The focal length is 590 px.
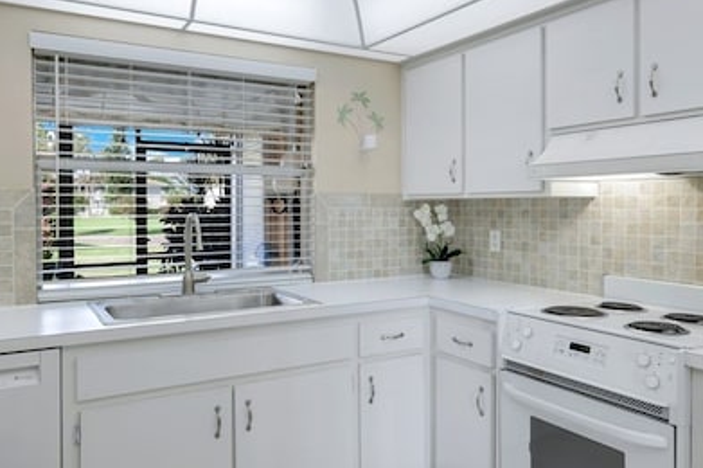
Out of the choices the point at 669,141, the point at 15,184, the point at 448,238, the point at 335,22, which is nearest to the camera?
the point at 669,141

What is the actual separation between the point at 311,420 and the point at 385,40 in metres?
1.83

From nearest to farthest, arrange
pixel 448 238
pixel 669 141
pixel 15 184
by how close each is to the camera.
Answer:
pixel 669 141 → pixel 15 184 → pixel 448 238

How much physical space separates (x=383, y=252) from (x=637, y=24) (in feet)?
5.66

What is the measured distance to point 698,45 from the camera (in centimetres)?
201

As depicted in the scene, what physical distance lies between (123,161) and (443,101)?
162 centimetres

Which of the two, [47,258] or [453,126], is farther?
[453,126]

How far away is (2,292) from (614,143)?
2474 millimetres

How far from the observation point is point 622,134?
223 cm

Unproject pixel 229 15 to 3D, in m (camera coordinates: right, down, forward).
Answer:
(-0.54, -0.97, 2.60)

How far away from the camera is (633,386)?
75.2 inches

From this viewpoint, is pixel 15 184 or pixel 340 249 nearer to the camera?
pixel 15 184

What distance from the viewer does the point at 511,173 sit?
273 centimetres

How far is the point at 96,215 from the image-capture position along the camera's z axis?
2.63 m

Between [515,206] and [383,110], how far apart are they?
35.8 inches

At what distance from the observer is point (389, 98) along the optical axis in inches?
134

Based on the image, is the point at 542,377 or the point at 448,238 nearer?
the point at 542,377

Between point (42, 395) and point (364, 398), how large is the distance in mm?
1280

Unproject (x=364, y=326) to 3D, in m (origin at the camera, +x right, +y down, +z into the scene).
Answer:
(0.05, 0.41, 2.62)

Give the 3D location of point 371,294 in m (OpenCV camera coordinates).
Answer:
(0.09, 0.28, 2.82)

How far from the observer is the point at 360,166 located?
3.30 m

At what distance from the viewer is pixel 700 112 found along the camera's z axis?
2.02 meters

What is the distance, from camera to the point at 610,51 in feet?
7.48
